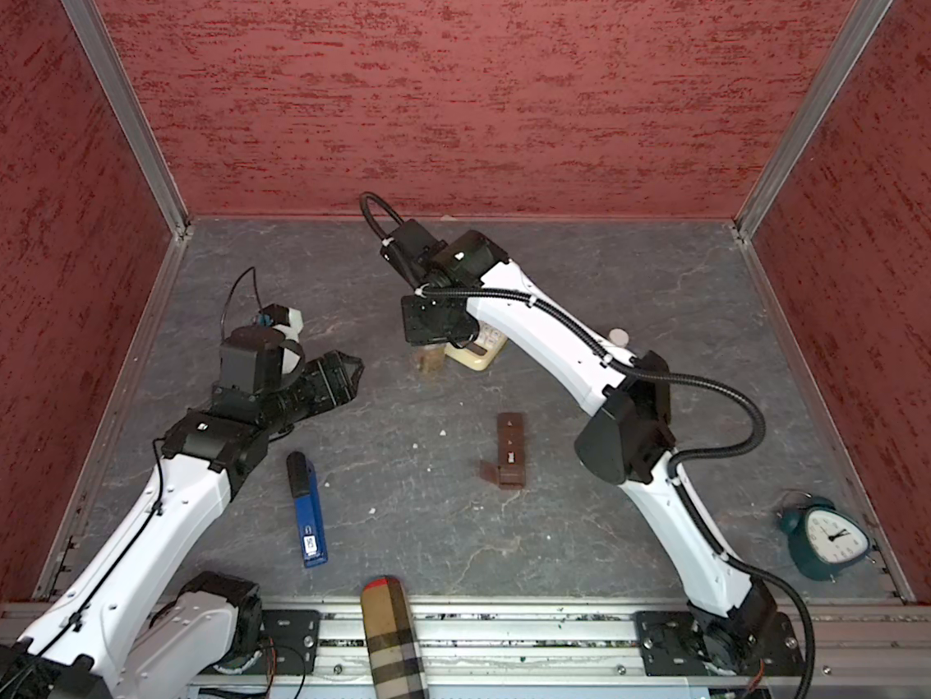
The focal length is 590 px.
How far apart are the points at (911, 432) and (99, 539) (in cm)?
116.7
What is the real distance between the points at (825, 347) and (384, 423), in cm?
77.2
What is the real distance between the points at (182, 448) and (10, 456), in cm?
41.0
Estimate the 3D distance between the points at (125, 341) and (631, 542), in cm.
92.6
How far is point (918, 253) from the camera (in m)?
0.832
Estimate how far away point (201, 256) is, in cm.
118.5
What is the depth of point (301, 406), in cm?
70.7
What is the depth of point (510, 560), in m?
0.830
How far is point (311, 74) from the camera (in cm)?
100.9
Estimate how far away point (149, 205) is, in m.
1.181
